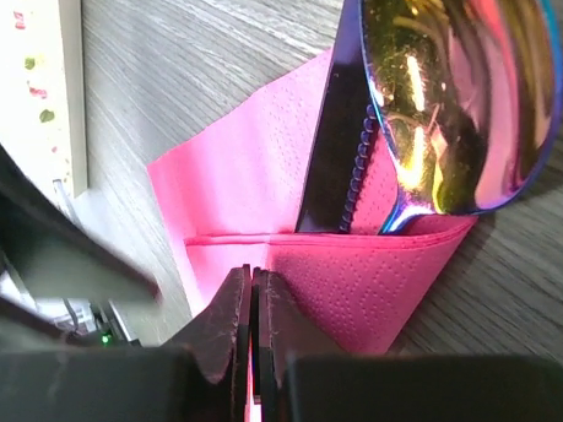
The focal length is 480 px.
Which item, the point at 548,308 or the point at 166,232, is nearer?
the point at 548,308

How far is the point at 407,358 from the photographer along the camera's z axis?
3.5 centimetres

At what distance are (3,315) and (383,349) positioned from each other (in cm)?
13.0

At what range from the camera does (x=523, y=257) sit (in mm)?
84

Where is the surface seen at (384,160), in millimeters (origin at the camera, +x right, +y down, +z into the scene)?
(21, -11, 101)

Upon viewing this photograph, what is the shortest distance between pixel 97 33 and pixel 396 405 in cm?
29.9

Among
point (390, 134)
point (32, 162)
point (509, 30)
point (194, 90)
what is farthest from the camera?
point (32, 162)

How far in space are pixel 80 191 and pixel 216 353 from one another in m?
0.415

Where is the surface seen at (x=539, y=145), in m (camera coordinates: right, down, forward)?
(0.037, -0.009, 0.070)

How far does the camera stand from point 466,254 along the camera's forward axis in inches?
3.72

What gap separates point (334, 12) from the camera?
0.356 feet

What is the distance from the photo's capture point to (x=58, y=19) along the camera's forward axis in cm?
29.7

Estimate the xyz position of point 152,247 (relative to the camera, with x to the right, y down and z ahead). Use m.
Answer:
(-0.083, 0.023, 0.307)

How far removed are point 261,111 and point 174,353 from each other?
112mm

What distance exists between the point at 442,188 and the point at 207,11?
0.359ft

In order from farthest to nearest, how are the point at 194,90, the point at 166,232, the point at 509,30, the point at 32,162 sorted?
1. the point at 32,162
2. the point at 166,232
3. the point at 194,90
4. the point at 509,30

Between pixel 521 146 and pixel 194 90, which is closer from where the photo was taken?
pixel 521 146

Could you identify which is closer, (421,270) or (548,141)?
(548,141)

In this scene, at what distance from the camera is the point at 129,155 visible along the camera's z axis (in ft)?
0.961

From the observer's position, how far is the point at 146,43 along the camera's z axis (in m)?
0.215

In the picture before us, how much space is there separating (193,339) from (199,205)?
0.120 metres

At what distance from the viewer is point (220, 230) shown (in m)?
0.190

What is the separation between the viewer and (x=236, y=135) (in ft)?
0.521
